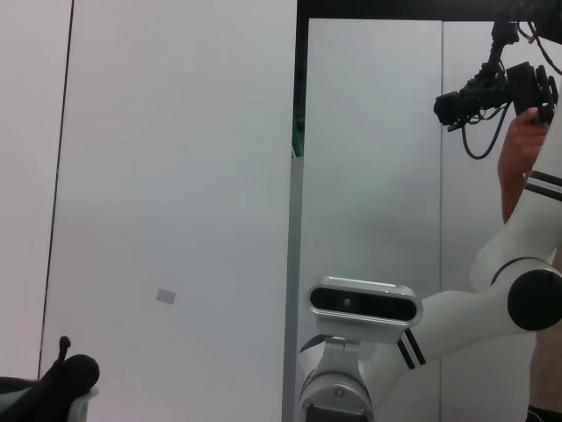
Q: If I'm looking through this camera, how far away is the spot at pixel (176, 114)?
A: around 80.4 centimeters
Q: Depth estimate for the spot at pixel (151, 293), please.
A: around 78.2 centimeters
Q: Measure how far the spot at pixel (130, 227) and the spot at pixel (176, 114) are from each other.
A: around 18.1 centimeters
